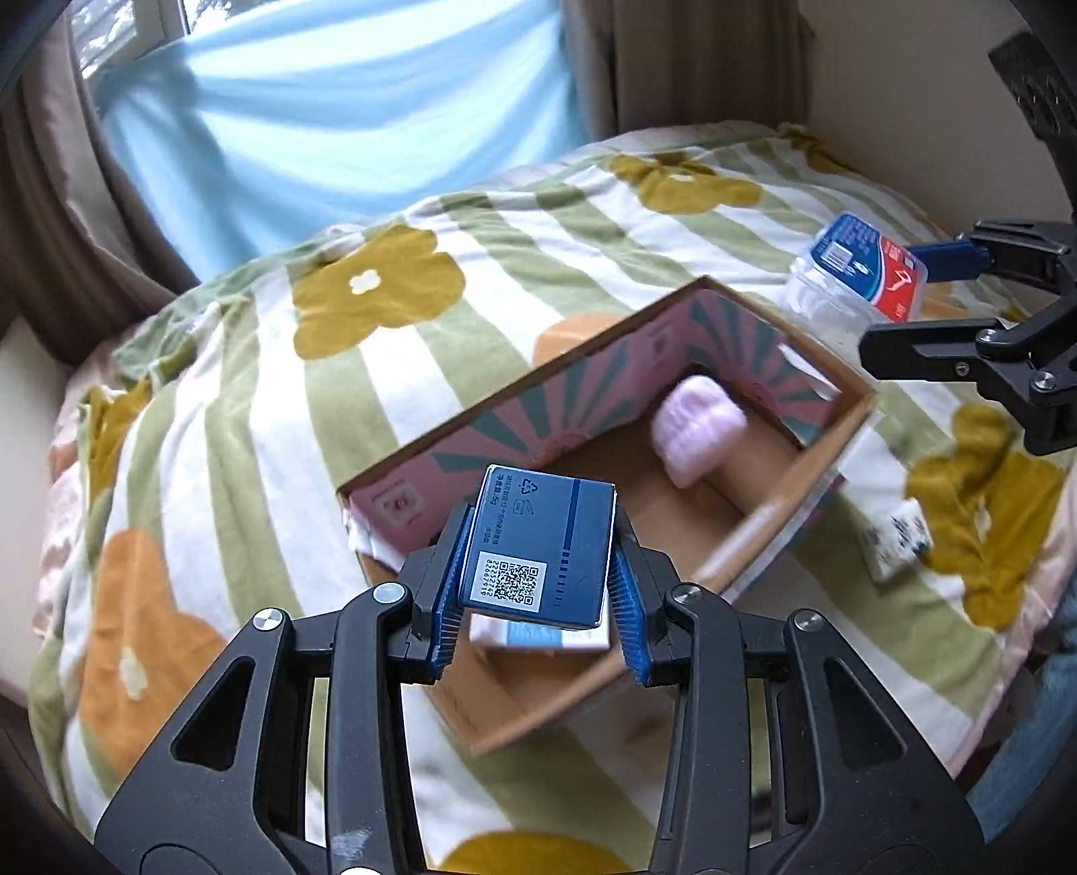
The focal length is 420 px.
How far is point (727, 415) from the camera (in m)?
0.254
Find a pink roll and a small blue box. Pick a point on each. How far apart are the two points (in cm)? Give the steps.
Pink roll: at (697, 427), depth: about 26.2 cm
Small blue box: at (536, 560), depth: about 9.1 cm
Difference in the image plane: about 10.9 cm
Depth difference = 26.2 - 9.1 = 17.1 cm
Distance = sqrt(difference in the image plane^2 + depth difference^2) = sqrt(10.9^2 + 17.1^2) = 20.3 cm
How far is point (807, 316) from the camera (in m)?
0.389
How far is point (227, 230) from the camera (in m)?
0.694
